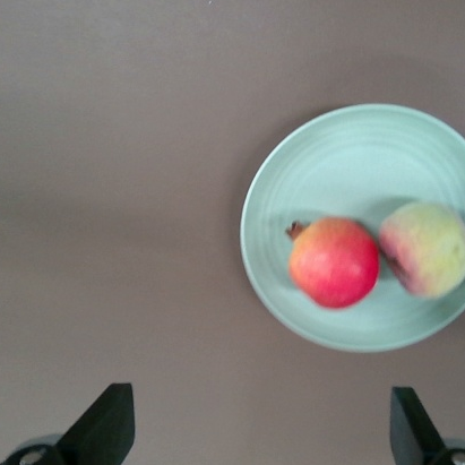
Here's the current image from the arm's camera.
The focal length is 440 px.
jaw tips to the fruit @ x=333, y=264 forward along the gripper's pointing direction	19.3 centimetres
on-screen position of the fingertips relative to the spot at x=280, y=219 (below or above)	below
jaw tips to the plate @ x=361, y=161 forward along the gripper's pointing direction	23.7 centimetres
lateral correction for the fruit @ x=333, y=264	right: 4.4 centimetres
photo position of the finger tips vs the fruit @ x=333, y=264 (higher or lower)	lower
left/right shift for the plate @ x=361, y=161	right: 7.2 centimetres
